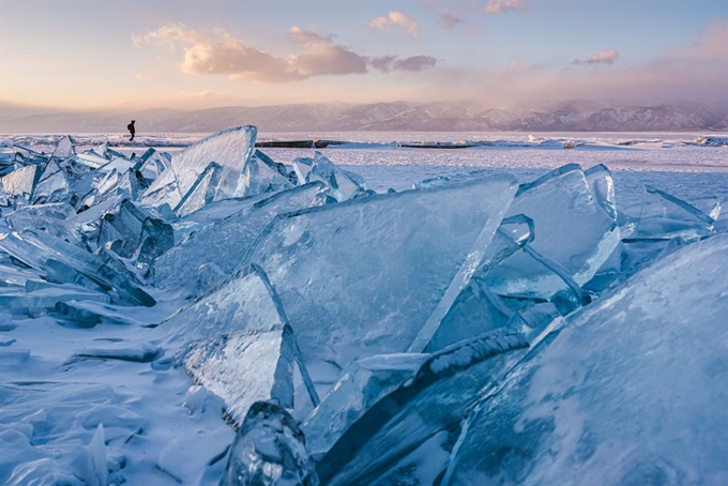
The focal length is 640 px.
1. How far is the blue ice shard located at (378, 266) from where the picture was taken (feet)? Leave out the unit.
8.1
